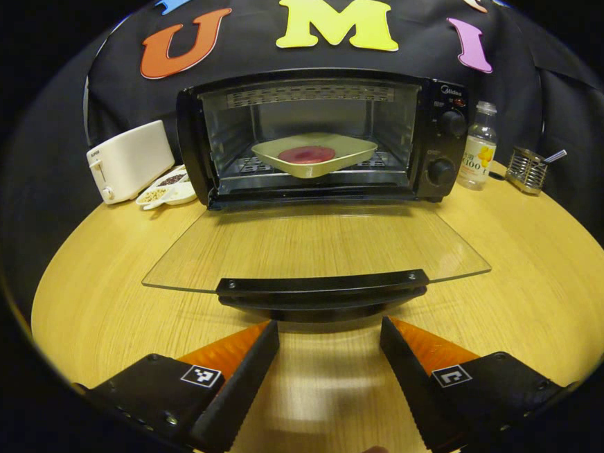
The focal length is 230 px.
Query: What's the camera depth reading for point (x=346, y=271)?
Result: 19.2 centimetres
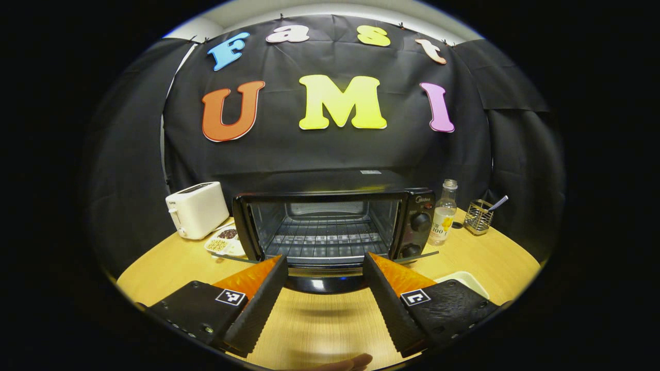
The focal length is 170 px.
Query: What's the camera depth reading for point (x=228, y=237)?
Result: 38.5 centimetres
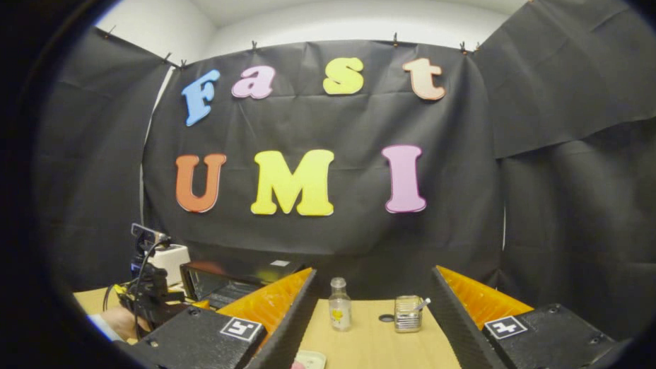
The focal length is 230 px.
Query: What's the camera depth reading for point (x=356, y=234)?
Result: 84.9 centimetres
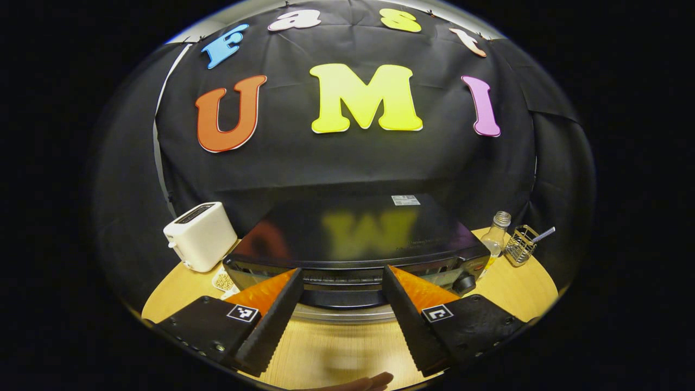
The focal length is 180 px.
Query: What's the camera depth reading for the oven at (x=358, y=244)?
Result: 18.1 centimetres
